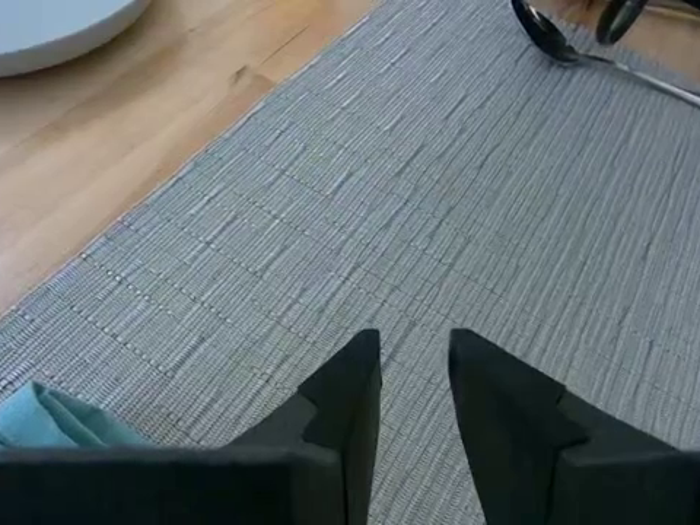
Measured from the camera, the closer of the surface at (x=575, y=401) and the surface at (x=632, y=258) is the surface at (x=575, y=401).
In camera coordinates, the surface at (x=80, y=460) has a depth of 36 mm.
As far as I can tell, the surface at (x=168, y=212) is 226 mm from the camera.
Measured from the camera, the surface at (x=328, y=143) is 254 mm away.
